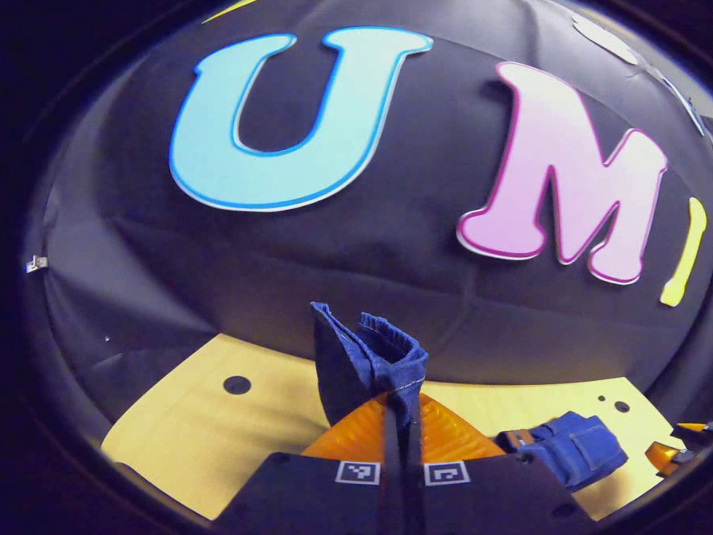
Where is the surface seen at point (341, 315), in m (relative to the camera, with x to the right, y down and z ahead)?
(-0.024, 0.078, 0.369)

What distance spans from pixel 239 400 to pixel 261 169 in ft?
1.319

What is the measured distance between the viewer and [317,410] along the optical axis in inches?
14.23

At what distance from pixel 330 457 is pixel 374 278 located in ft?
0.874

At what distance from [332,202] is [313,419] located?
0.365 m

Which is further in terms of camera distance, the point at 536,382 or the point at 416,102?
the point at 536,382

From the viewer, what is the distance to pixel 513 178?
23.4 centimetres

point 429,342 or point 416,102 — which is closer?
point 416,102

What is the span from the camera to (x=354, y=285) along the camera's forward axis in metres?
0.337

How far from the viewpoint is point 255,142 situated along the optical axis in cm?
26.5

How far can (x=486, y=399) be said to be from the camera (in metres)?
0.390

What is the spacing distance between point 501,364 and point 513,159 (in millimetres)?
385

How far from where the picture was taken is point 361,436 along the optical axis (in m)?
0.084

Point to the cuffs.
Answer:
(372,361)

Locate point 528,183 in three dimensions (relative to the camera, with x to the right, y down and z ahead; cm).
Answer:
(19.3, -11.6, 23.1)

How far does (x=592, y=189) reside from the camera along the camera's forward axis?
0.209 m

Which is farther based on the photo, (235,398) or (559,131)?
(235,398)

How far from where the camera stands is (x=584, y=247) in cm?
24.2
